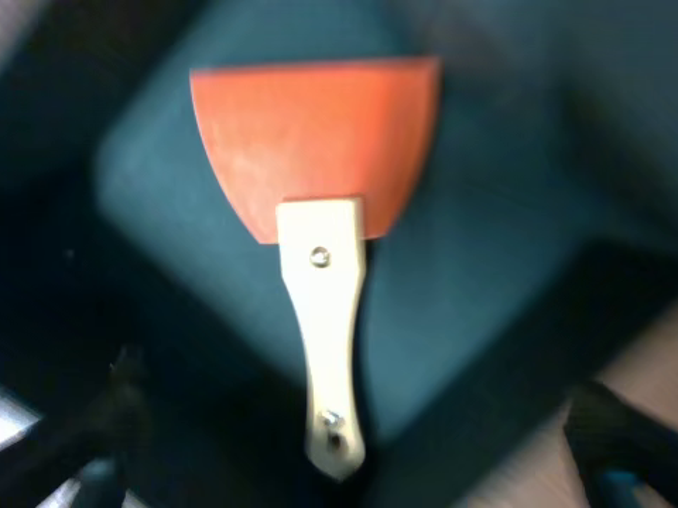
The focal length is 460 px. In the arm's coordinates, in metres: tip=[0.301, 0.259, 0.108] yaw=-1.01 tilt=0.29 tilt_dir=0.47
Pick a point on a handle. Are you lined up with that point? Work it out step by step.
Handle: at (321, 244)
Spot straight below the gripper: (344, 301)
Error right in the picture ≈ -0.010 m
Error up in the picture ≈ 0.024 m
Picture right, in the arm's axes = (cos(yaw), sin(yaw)) = (cos(-1.01), sin(-1.01)) = (0.532, -0.847)
Picture up, in the arm's axes = (-sin(yaw), cos(yaw)) = (0.847, 0.532)
Move = error right × picture right + error up × picture up = -0.010 × (0.532, -0.847) + 0.024 × (0.847, 0.532) = (0.015, 0.021) m
New position = tip + move = (0.301, 0.259) + (0.015, 0.021) = (0.316, 0.280) m
Distance to move = √(0.015² + 0.021²) = 0.026 m
Lined up (within 0.02 m)? 0.026 ≥ 0.02, so no
